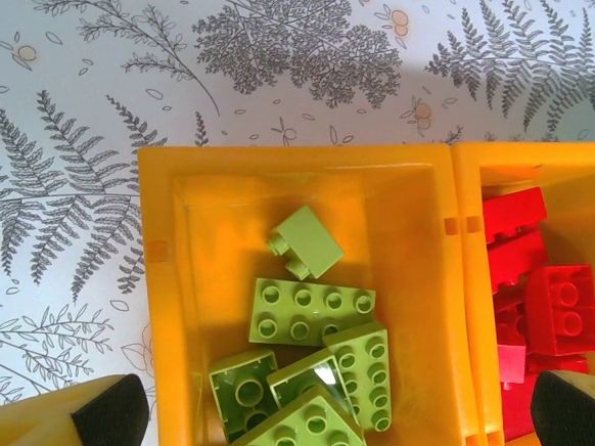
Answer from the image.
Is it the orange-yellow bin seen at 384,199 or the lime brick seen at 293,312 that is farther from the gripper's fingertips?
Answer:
orange-yellow bin
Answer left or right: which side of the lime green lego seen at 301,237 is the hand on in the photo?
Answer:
right
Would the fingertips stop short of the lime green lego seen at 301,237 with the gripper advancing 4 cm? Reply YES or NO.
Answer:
YES
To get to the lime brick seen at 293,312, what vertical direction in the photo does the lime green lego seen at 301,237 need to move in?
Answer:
down
